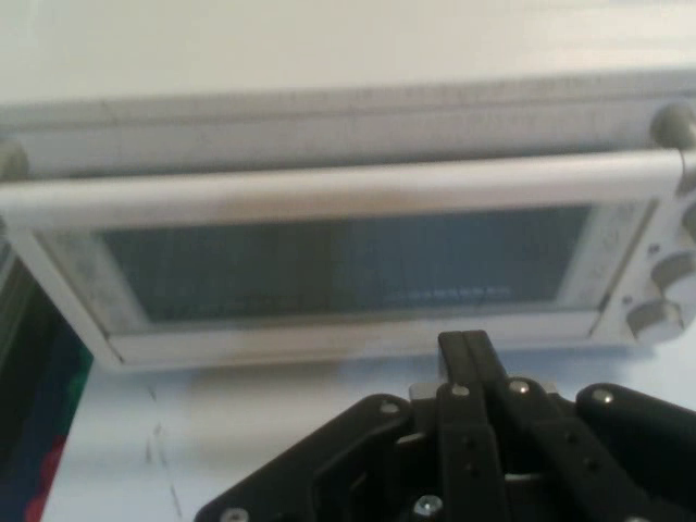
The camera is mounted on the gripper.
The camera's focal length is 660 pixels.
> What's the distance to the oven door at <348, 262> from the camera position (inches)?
18.8 inches
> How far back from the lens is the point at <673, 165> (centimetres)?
33.0 centimetres
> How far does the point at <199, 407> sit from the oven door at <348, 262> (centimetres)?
21.0 centimetres
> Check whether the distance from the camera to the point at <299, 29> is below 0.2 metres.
Nope
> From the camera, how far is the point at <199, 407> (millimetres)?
580 millimetres
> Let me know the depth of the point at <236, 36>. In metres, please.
0.357 metres
